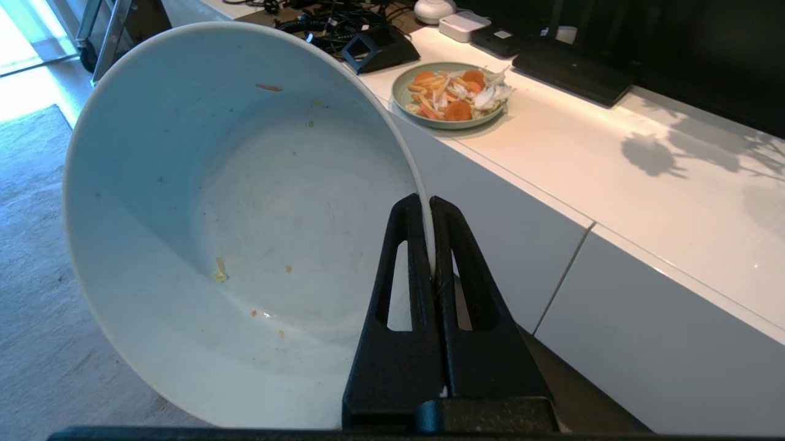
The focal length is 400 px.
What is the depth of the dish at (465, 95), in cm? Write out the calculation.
Actual span ≈ 19.3 cm
Opposite edges: (393, 95), (509, 95)
Apparent span = 509 − 393 = 116 px
Distance = focal length × actual span / apparent span = 400 × 19.3 / 116 = 66.6 cm
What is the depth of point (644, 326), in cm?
50.7
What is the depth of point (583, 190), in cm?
54.1
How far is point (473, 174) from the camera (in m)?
0.600
